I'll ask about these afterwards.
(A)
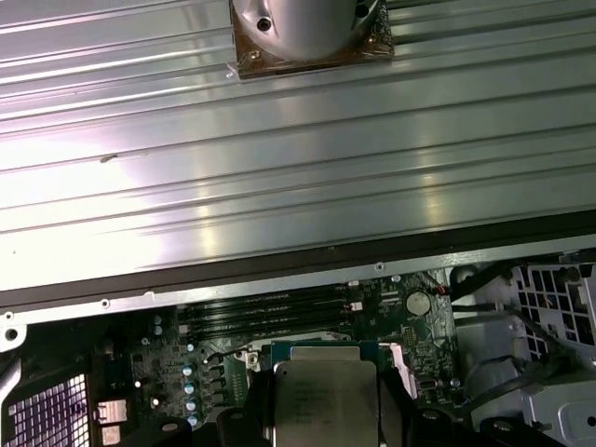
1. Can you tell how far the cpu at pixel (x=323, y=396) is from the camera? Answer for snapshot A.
14.9 cm.
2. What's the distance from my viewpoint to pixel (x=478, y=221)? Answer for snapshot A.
Roughly 36.4 cm from the viewpoint.
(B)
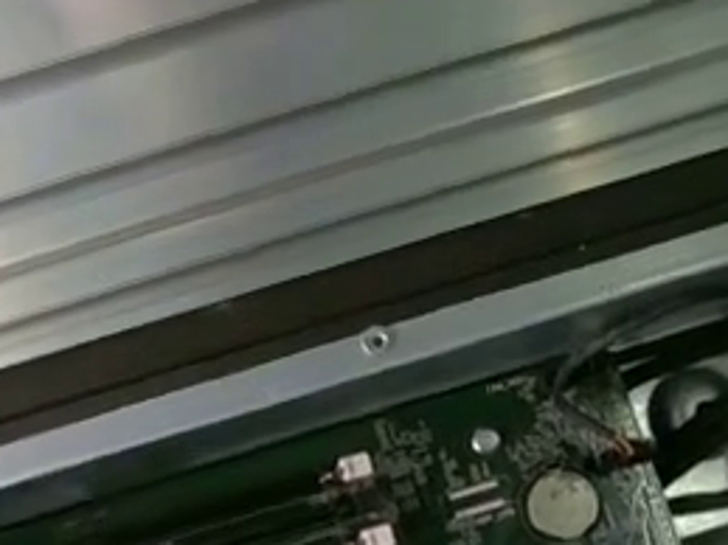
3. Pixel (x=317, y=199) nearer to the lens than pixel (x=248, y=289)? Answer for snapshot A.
no
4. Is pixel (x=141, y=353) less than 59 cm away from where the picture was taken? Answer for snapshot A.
yes
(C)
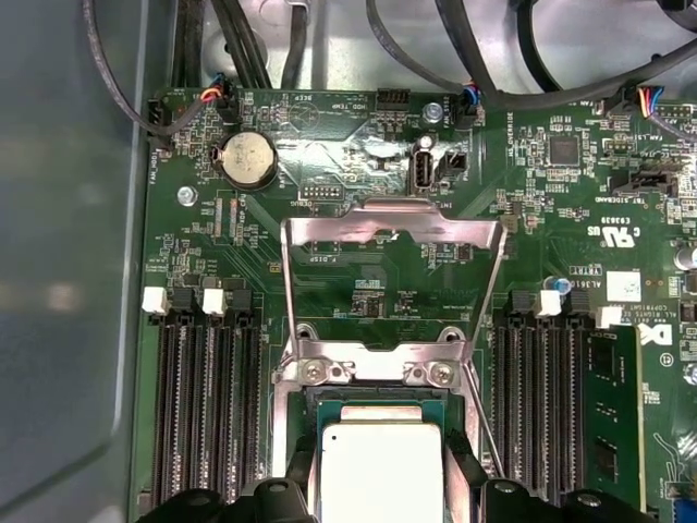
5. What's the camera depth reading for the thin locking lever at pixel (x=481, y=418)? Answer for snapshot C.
It's about 15.2 cm away.
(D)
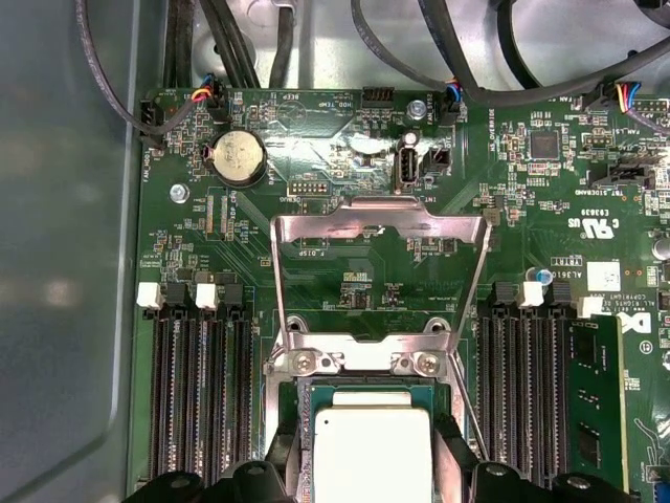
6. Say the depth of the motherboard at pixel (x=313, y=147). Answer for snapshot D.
Roughly 16.7 cm from the viewpoint.
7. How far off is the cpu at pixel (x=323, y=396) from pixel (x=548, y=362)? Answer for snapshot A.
Roughly 19.2 cm.
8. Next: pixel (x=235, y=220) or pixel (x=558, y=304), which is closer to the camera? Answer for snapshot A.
It looks like pixel (x=558, y=304) is nearer.
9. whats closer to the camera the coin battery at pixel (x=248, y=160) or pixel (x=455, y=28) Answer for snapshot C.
Pixel (x=455, y=28).
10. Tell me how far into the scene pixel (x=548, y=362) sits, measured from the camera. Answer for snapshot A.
25.0 cm from the camera.
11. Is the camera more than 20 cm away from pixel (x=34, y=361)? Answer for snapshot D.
no
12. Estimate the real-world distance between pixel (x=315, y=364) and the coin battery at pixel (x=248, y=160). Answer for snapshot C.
Looks like 7.9 cm.
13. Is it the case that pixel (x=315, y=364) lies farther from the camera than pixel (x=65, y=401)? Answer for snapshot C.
yes
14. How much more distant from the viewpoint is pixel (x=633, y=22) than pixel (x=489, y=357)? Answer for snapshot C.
Depth difference is 2.6 cm.
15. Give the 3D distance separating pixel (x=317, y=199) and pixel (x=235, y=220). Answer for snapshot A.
Best guess: 8.5 cm.
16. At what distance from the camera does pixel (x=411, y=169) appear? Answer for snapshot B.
It's about 38.1 cm away.
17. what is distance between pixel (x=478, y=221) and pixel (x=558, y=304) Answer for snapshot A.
Around 11.1 cm.
